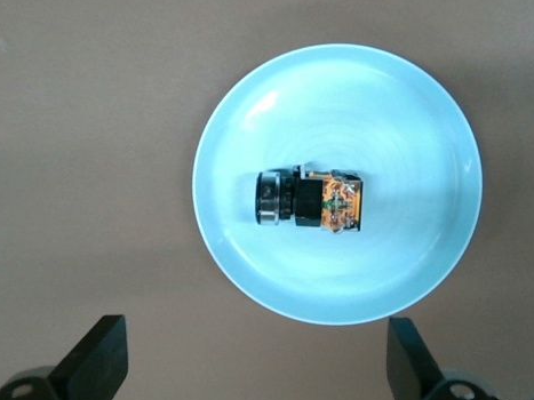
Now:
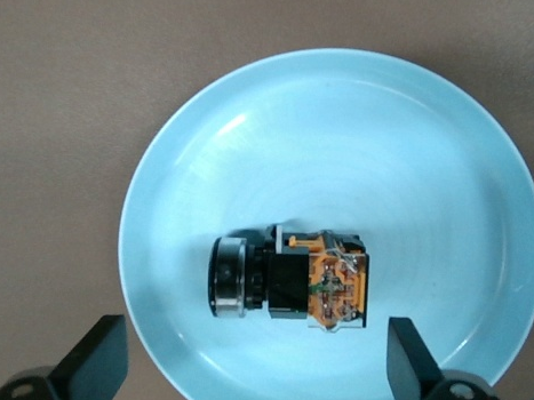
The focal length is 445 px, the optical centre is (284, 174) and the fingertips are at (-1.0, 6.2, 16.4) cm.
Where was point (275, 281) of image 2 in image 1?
[299, 198]
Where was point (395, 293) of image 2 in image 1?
[382, 215]
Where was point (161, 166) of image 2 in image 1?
[222, 123]
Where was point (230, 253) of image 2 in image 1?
[269, 181]
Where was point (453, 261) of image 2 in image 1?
[421, 193]
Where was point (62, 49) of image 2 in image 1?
[153, 42]
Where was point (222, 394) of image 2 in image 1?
[261, 282]
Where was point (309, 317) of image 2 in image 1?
[322, 223]
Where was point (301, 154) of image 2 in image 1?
[319, 117]
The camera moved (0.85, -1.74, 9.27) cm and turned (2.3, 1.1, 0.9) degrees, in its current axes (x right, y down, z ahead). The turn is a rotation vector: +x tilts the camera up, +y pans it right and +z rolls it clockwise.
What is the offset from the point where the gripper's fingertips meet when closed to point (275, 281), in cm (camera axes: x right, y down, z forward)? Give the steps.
Match in image 1: (299, 198)
Lens distortion: small
With the camera's turn undone = (299, 198) rotated by (-2.3, -1.1, -0.9) degrees = (291, 216)
Parallax in y = 216 − 281 = -65 px
Pixels from centre = 216 − 174 = 42 px
Depth = (focal length × move down − pixels from centre × move ahead) ÷ parallax = (445 × (-1.74) − 42 × 9.27) ÷ (-65) = (-774.3 − 389.34) ÷ (-65) = -1163.64 ÷ (-65) = 17.9 cm
Right of the camera = (x − centre x) × depth ÷ focal length = (275 − 284) × 17.9 ÷ 445 = -0.4 cm
Down from the camera = (y − centre y) × depth ÷ focal length = (281 − 174) × 17.9 ÷ 445 = 4.3 cm
Offset = (right, down, depth) − fingertips = (-0.4, 4.3, 17.9) − (-1.0, 6.2, 16.4) = (0.6, -1.9, 1.5) cm
Between the fingers? no
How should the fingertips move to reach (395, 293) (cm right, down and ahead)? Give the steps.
Match in image 1: (382, 215)
Lens distortion: small
With the camera's turn undone = (382, 215) rotated by (-2.3, -1.1, -0.9) degrees = (374, 231)
Parallax in y = 231 − 293 = -62 px
Pixels from centre = 231 − 174 = 57 px
Depth = (focal length × move down − pixels from centre × move ahead) ÷ parallax = (445 × (-1.74) − 57 × 9.27) ÷ (-62) = (-774.3 − 528.39) ÷ (-62) = -1302.69 ÷ (-62) = 21.0 cm
Right of the camera = (x − centre x) × depth ÷ focal length = (395 − 284) × 21.0 ÷ 445 = 5.2 cm
Down from the camera = (y − centre y) × depth ÷ focal length = (293 − 174) × 21.0 ÷ 445 = 5.6 cm
Offset = (right, down, depth) − fingertips = (5.2, 5.6, 21.0) − (-1.0, 6.2, 16.4) = (6.2, -0.6, 4.6) cm
Between the fingers? no
